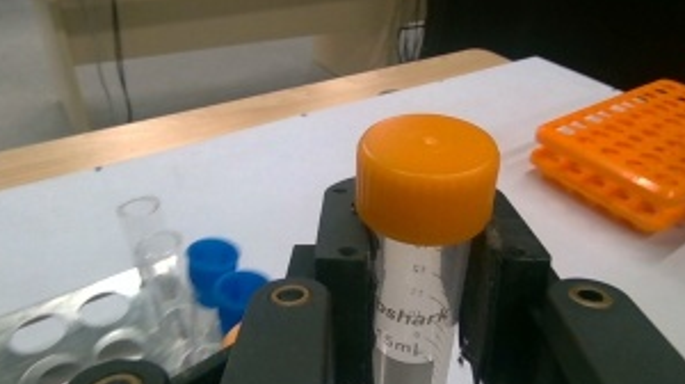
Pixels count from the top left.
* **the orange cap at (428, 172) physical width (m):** 0.02
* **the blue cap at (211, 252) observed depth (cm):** 16
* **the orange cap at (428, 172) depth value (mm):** 79
